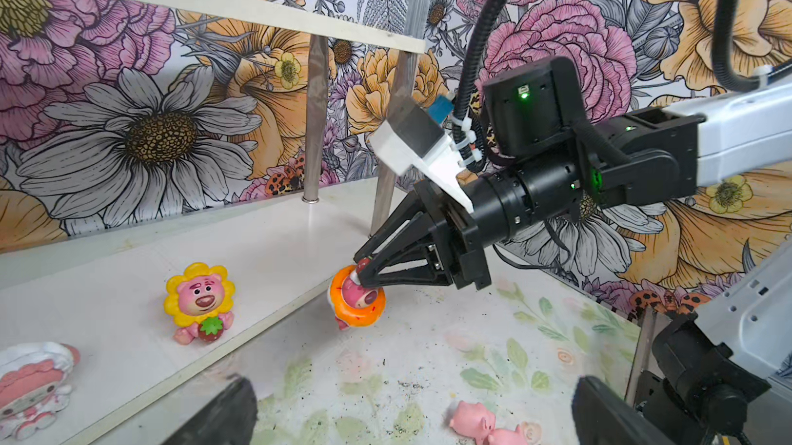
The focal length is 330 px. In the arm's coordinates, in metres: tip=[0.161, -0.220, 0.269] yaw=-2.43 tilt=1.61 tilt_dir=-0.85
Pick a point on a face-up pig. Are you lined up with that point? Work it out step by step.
Face-up pig: at (472, 422)
Spot straight below the gripper: below the image
Gap right in the image ~ 0.113 m
Gap up in the image ~ 0.168 m
Image right, in the arm's axes = (cos(yaw), sin(yaw)) = (cos(-2.43), sin(-2.43)) = (-0.757, -0.653)
Image up, in the arm's axes = (-sin(yaw), cos(yaw)) = (0.653, -0.757)
Move = gap right * image right + gap up * image up = 0.113 * (-0.757, -0.653) + 0.168 * (0.653, -0.757) = (0.024, -0.201) m
Goal = tip + move = (0.161, -0.220) + (0.024, -0.201) = (0.185, -0.421) m
Distance to move = sqrt(0.024**2 + (-0.201)**2) = 0.202 m
Lined up (within 0.02 m)? 0.202 >= 0.02, so no
